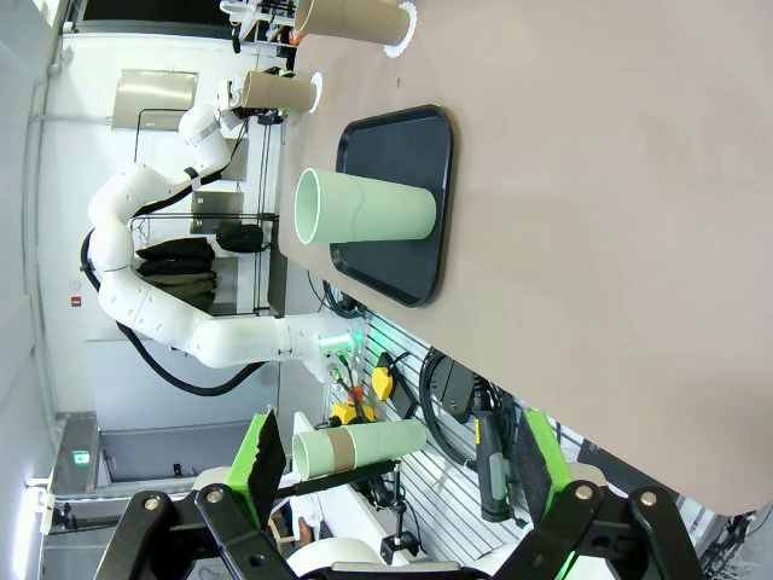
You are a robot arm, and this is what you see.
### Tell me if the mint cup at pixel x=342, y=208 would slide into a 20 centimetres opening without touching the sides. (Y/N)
Y

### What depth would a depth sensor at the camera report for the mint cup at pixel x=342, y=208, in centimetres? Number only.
45.9

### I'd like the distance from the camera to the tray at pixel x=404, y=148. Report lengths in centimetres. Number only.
59.2

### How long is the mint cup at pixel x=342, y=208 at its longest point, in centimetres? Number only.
17.3

